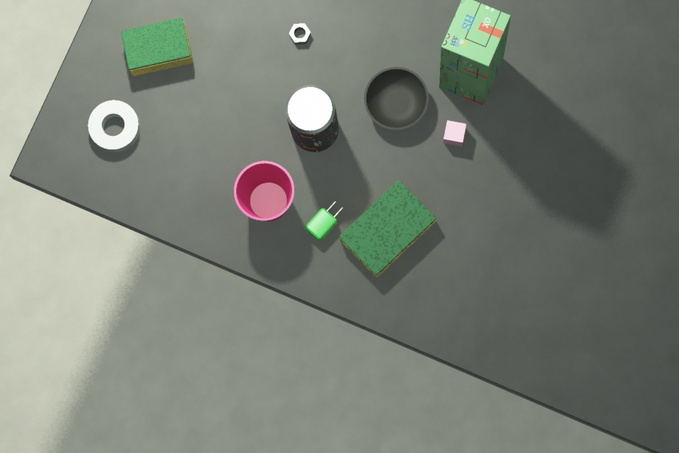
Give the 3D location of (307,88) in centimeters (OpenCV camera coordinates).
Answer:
(-4.2, -18.1, 242.3)

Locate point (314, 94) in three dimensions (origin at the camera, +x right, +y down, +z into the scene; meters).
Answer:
(-0.033, -0.173, 2.421)

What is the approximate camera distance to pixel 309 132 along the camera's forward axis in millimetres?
2415

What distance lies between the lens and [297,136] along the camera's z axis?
2463 millimetres

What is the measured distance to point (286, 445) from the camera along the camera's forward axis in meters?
3.254

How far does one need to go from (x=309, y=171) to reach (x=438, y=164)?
17.6cm

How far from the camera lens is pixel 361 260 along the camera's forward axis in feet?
8.134

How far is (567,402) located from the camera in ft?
8.075

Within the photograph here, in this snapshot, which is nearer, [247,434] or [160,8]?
[160,8]

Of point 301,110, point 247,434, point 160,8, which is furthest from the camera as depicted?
point 247,434

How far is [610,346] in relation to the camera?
2471mm

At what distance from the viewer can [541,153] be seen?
2.519 m

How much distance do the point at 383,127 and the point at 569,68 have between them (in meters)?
0.269

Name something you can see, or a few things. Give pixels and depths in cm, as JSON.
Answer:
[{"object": "charger", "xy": [322, 223], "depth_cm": 249.5}, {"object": "block", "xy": [454, 133], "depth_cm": 250.2}]

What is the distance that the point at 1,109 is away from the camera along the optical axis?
3378 mm

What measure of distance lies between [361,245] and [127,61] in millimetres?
409

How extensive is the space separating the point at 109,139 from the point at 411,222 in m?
0.430
